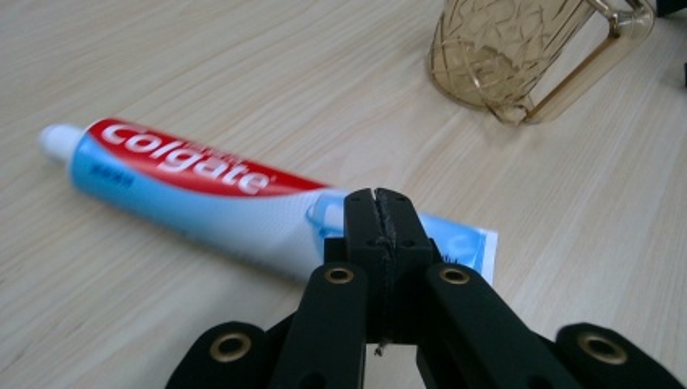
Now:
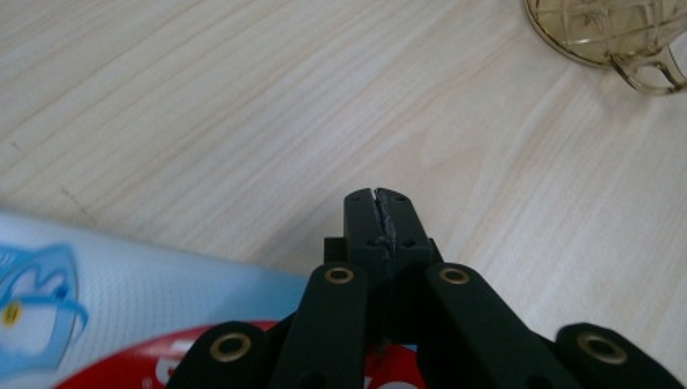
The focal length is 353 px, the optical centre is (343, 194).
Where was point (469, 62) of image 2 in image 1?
[382, 108]
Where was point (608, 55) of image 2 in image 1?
[483, 101]
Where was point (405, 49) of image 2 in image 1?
[334, 100]
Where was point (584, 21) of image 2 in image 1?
[466, 78]
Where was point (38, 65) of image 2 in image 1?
[67, 115]
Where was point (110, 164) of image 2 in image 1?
hidden
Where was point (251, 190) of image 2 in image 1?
hidden
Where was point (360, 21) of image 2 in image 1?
[302, 82]
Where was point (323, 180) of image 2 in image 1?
hidden
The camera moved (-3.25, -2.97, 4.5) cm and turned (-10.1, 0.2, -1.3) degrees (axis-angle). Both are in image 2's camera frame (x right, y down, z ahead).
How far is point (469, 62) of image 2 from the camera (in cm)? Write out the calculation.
Same point in image 1: (382, 108)
Lens distortion: small
Without the rotation = (382, 108) rotated by (10.1, -0.2, 1.3) degrees = (386, 39)
Shift in x = 386 - 469 = -83 px
Pixels from centre = 386 - 343 = 43 px
Depth = (focal length × move right - pixels from centre × move ahead) / shift = (353 × (-3.25) - 43 × 4.5) / (-83) = (-1147.25 - 193.5) / (-83) = -1340.75 / (-83) = 16.2 cm
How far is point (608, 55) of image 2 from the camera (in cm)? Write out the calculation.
Same point in image 1: (483, 101)
Lens distortion: small
Without the rotation = (483, 101) rotated by (10.1, -0.2, 1.3) degrees = (494, 34)
Shift in x = 494 - 608 = -114 px
Pixels from centre = 494 - 343 = 151 px
Depth = (focal length × move right - pixels from centre × move ahead) / shift = (353 × (-3.25) - 151 × 4.5) / (-114) = (-1147.25 - 679.5) / (-114) = -1826.75 / (-114) = 16.0 cm
